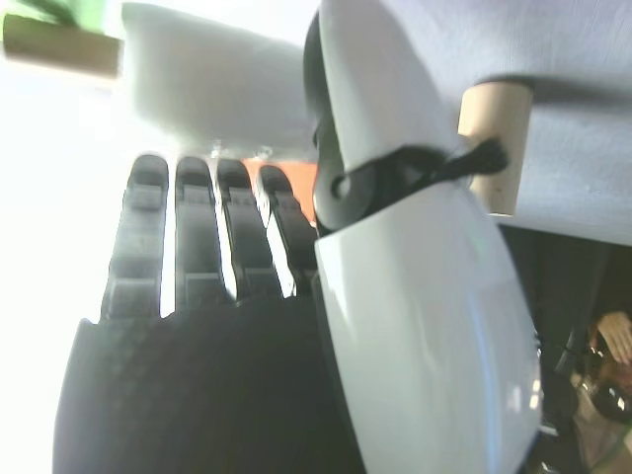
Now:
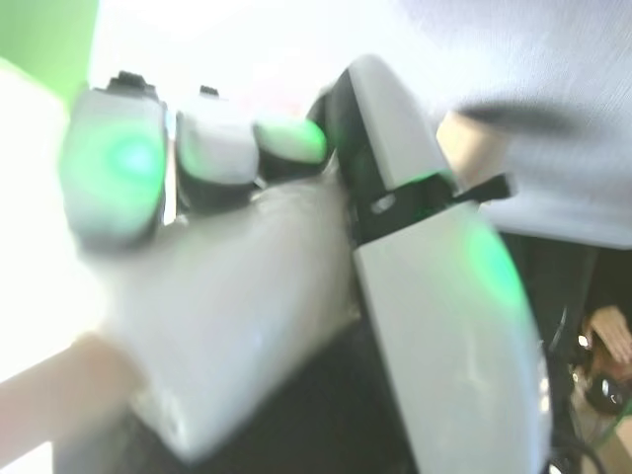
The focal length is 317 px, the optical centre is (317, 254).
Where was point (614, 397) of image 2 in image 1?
[622, 404]
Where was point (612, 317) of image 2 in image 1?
[618, 322]
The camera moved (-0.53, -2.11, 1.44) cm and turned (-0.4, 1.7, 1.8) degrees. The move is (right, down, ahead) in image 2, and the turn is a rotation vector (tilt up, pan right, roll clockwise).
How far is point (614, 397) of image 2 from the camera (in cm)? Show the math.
In image 1: (622, 404)
Lens distortion: too large to triangulate
Estimated depth ≈ 81.4 cm
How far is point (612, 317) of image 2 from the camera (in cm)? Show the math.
In image 1: (618, 322)
Lens distortion: too large to triangulate
Estimated depth ≈ 71.7 cm
